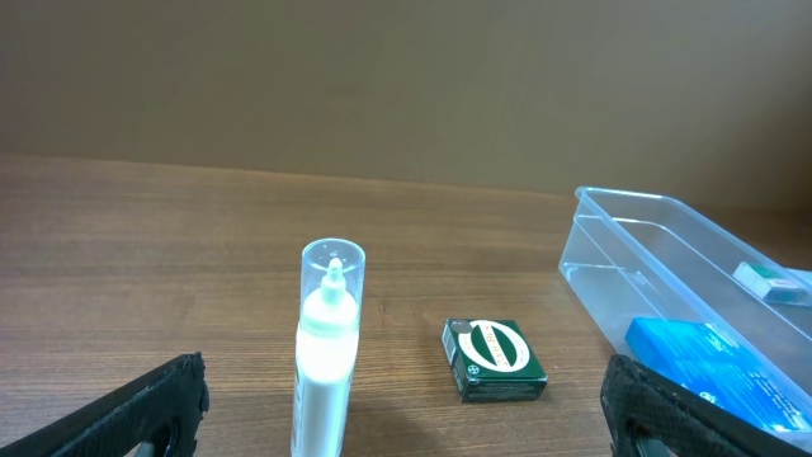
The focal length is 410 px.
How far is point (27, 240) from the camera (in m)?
0.378
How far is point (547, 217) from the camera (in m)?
0.610
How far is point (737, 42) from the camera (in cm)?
61.2
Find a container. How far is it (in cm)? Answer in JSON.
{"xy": [652, 259], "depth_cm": 32.8}
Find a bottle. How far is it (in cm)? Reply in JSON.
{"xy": [317, 429], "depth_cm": 20.0}
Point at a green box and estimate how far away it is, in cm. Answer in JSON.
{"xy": [497, 370], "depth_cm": 30.1}
